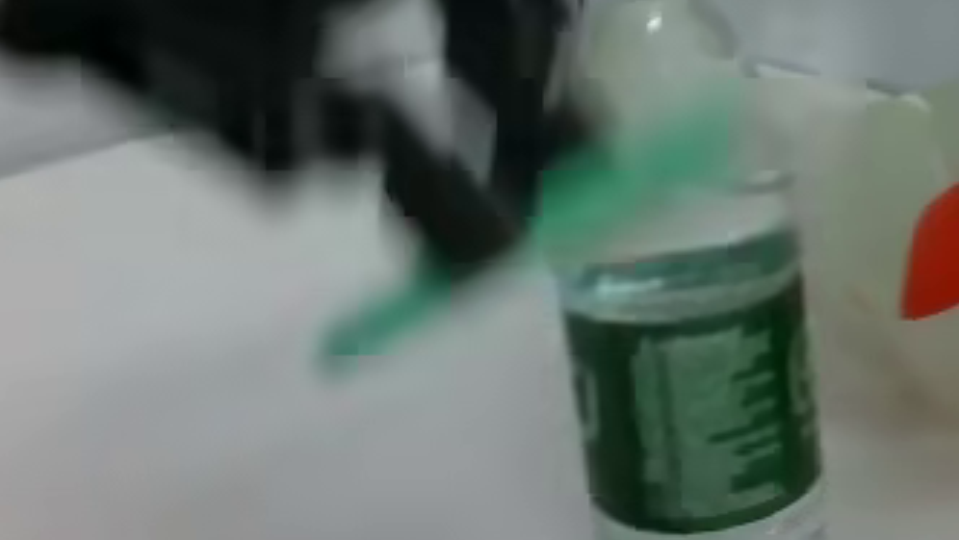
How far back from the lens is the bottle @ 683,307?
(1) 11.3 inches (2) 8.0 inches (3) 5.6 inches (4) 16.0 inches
(4)

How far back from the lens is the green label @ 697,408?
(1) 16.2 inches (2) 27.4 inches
(1)

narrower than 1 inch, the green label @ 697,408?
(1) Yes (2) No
(2)

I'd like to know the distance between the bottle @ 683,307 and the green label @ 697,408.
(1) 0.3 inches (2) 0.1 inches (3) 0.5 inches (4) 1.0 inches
(4)

